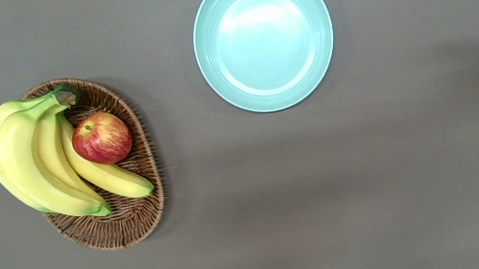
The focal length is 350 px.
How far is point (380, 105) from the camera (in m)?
0.55
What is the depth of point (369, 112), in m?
0.56
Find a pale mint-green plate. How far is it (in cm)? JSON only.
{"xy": [262, 36], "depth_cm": 51.3}
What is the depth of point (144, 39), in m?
0.52
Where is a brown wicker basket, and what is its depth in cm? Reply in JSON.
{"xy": [134, 217], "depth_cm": 58.7}
